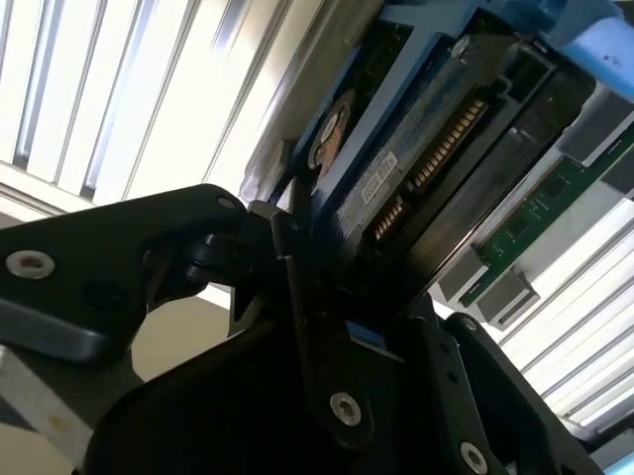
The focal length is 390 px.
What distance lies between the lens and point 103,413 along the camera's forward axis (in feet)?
0.18

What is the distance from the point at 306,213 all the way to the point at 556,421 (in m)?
0.09

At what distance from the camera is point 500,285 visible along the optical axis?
26.6 centimetres

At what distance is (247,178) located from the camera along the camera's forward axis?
9.29 inches

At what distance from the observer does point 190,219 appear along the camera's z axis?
3.51 inches

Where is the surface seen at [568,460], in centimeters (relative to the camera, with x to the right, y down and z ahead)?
(5.1, 4.5, 7.9)

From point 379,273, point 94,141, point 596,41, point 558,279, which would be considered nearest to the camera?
point 596,41

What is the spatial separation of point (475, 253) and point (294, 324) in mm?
201

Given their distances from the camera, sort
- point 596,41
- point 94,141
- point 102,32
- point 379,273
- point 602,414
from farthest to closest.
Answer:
point 602,414
point 94,141
point 102,32
point 379,273
point 596,41

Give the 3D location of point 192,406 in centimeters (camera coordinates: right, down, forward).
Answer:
(-1.9, 2.5, 6.0)

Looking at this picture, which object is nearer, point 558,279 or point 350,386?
point 350,386

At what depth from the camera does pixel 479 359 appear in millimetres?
104

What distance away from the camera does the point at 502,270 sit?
234 millimetres

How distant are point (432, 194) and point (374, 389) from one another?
0.150 feet

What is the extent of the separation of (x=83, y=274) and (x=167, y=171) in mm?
187

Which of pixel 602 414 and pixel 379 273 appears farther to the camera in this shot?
pixel 602 414

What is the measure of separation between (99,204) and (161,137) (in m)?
0.07

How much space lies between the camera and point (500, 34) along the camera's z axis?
88mm

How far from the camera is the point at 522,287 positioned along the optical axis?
251 mm

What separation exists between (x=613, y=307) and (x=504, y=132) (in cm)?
29.2

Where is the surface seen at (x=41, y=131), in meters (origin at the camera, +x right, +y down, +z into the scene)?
(-0.162, -0.064, 0.226)

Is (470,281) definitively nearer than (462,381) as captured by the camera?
No

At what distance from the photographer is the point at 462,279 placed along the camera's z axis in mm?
250
